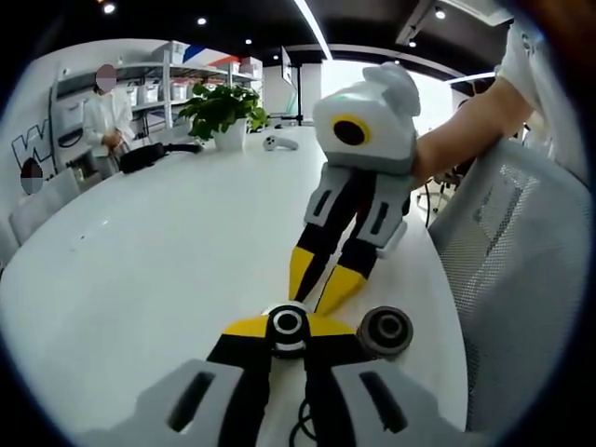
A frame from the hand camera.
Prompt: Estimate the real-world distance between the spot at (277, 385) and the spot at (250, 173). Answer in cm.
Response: 42.9 cm

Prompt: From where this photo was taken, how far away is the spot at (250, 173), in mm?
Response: 448 mm

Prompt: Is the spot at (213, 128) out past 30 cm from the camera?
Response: yep

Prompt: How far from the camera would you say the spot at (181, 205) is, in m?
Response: 0.316 m

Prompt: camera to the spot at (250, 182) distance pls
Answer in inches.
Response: 15.5 in

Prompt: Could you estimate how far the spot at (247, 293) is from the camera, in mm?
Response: 165 mm

